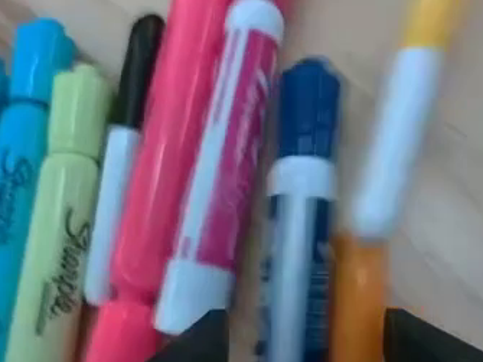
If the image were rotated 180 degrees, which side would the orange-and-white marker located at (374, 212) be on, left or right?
left
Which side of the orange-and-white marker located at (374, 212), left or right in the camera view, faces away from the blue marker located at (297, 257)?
right
